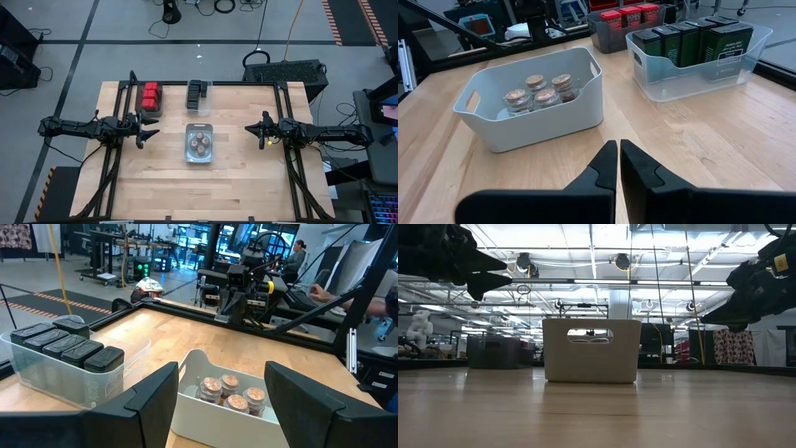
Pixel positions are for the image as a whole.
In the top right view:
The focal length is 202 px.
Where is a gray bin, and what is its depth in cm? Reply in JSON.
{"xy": [541, 127], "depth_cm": 27.1}
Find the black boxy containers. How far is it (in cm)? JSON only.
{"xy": [690, 40], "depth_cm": 34.0}
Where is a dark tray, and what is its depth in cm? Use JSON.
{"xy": [609, 40], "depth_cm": 51.3}
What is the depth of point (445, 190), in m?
0.247
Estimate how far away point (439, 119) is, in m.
0.386
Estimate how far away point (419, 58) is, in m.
0.597
